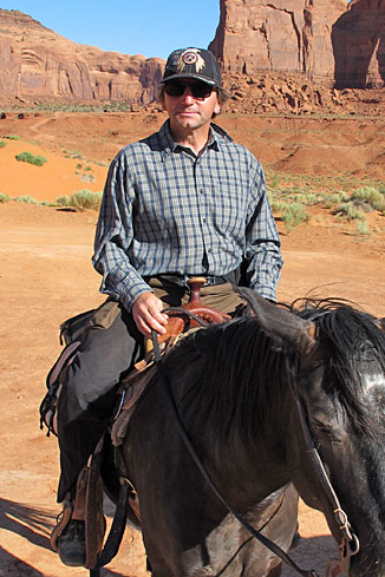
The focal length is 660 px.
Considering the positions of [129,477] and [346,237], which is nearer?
[129,477]

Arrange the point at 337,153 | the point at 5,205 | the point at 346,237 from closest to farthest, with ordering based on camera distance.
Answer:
the point at 346,237 < the point at 5,205 < the point at 337,153

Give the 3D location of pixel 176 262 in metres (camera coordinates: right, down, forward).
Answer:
(-0.07, -0.12, 3.21)

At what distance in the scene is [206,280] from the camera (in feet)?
10.6

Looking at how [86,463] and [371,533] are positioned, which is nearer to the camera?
[371,533]

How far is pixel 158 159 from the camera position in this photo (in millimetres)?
3223

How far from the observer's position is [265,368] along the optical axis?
2082 millimetres

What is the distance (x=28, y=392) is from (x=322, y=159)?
52.8m

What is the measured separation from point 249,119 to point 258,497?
79891 millimetres

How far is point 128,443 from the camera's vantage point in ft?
9.27

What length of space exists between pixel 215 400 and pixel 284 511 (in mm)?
555

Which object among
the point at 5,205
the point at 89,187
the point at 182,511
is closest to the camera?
the point at 182,511

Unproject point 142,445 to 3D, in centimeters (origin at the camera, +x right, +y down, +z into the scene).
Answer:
(-21, 64, 266)

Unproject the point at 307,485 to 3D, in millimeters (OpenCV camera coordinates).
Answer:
(331, 567, 1834)

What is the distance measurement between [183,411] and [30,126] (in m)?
69.6

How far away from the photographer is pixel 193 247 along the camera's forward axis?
318 cm

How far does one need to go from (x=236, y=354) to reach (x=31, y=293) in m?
10.5

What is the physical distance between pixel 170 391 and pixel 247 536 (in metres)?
0.63

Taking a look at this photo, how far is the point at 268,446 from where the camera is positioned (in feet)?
6.75

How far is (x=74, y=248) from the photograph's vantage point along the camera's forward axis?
16.4 m

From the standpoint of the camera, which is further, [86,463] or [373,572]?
[86,463]

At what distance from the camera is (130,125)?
246 feet

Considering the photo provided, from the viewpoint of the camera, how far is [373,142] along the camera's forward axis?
67.0 m
